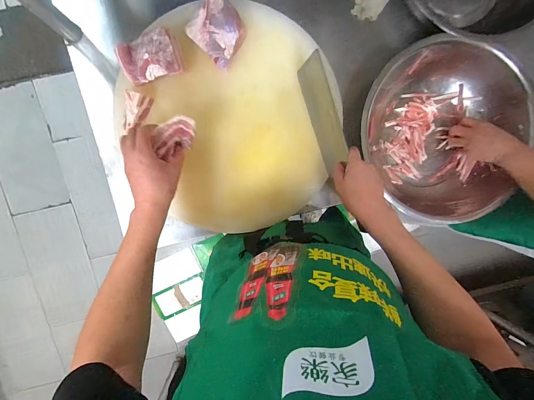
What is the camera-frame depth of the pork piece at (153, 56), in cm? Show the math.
Edges: (120, 67), (177, 46)
True size across the line of sight ≈ 11.2 cm
Size in the image = √((177 − 120)² + (67 − 46)²) = 61 px
Focal length ≈ 280 px
Depth = focal length × true size ÷ size in the image = 280 × 11.2 ÷ 61 = 51.4 cm
